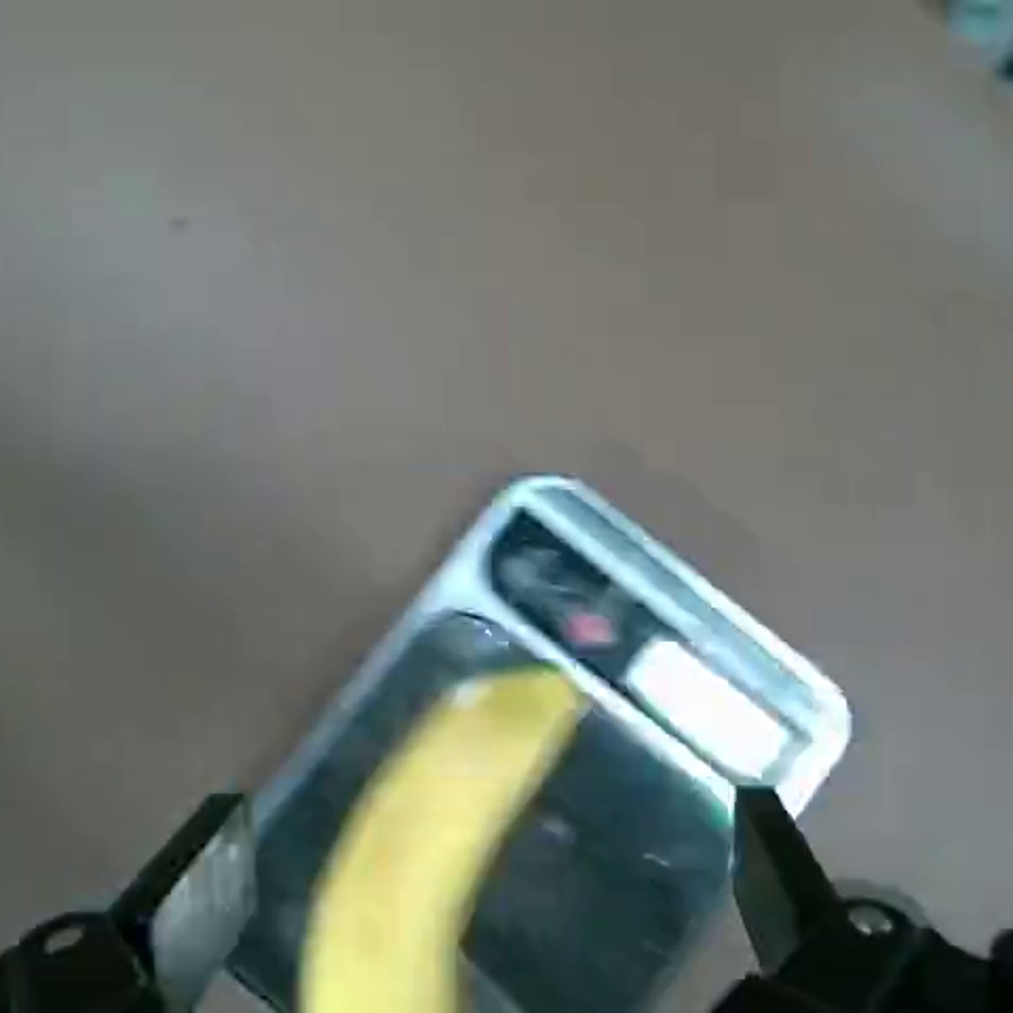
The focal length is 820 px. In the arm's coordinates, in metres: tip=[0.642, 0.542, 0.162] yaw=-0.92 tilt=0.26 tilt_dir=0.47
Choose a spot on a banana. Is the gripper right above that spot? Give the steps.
Banana: pixel (418, 843)
Where the gripper would land: (505, 716)
Error right in the image ≈ -0.028 m
Error up in the image ≈ -0.040 m
Image right, in the arm's axes = (cos(yaw), sin(yaw)) = (cos(-0.92), sin(-0.92)) = (0.606, -0.796)
Image up, in the arm's axes = (-sin(yaw), cos(yaw)) = (0.796, 0.606)
Move = error right * image right + error up * image up = -0.028 * (0.606, -0.796) + (-0.040) * (0.796, 0.606) = (-0.049, -0.002) m
Target = tip + move = (0.642, 0.542) + (-0.049, -0.002) = (0.593, 0.540) m
Distance to move = sqrt((-0.049)^2 + (-0.002)^2) = 0.049 m
Lined up (within 0.02 m)? 0.049 >= 0.02, so no
